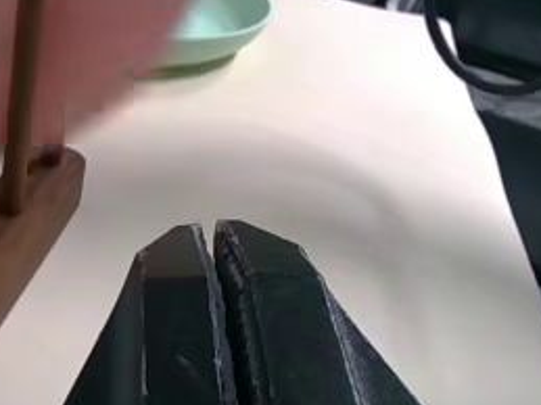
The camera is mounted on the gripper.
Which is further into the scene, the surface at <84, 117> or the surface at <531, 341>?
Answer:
the surface at <531, 341>
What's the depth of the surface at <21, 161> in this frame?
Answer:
~249 mm
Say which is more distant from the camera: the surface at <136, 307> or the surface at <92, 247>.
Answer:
the surface at <92, 247>
